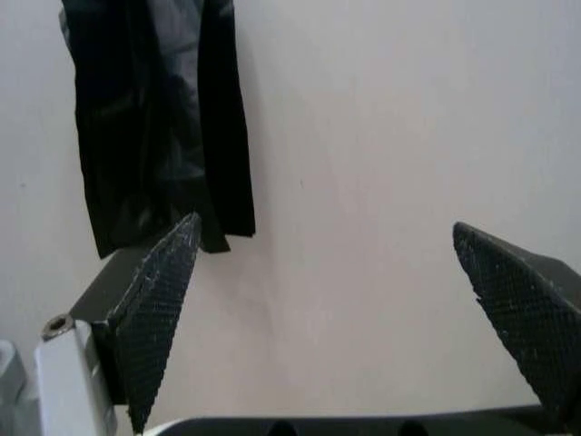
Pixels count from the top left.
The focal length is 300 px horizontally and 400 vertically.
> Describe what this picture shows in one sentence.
A wrist or gripper camera looks down past two dark, ridged gripper fingers at a pale surface with a shiny black sheet of plastic-like material on it.
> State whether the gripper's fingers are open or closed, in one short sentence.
The gripper's fingers are open.
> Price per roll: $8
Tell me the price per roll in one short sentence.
The price per roll is $8.
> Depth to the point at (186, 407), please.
59.6 cm
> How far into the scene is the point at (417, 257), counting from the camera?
51.4 cm
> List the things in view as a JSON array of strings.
["shiny black plastic-like sheet", "left gripper finger", "right gripper finger", "white gripper part with a screw", "pale surface"]
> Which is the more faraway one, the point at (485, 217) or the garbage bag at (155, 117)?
the point at (485, 217)
